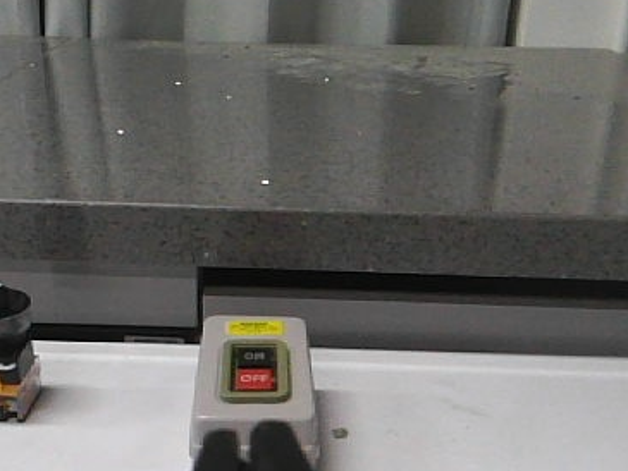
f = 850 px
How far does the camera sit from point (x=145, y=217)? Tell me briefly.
49.3 cm from the camera.
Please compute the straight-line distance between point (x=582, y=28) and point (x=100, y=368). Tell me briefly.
Estimated: 83.5 cm.
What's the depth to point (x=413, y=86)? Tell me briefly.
Roughly 85.1 cm.
